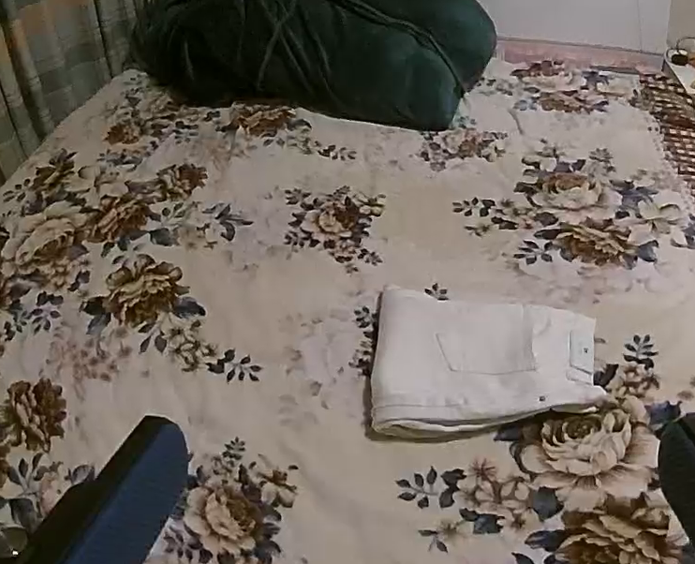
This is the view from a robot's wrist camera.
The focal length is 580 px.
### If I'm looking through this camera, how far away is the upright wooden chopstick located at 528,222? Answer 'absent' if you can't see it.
absent

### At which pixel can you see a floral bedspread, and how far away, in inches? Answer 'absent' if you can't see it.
265,215, 41.9 inches

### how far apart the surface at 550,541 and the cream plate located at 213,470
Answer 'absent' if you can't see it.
absent

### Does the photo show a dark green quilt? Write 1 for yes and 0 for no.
1

